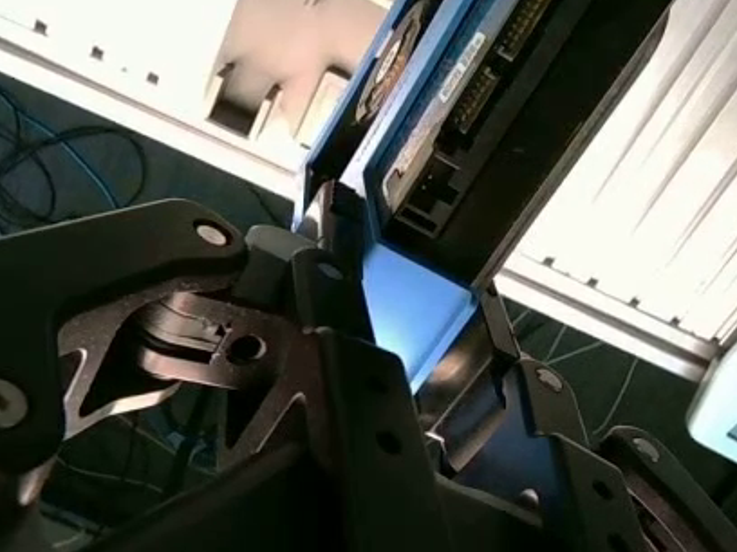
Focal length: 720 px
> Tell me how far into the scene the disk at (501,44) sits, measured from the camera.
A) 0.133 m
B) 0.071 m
A)
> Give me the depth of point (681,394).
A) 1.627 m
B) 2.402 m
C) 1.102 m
A)
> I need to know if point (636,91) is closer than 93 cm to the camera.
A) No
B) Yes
B)
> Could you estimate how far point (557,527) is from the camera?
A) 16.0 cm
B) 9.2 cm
B)
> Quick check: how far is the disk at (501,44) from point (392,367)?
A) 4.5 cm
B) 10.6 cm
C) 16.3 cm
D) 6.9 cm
D)
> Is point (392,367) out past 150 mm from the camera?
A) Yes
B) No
B)
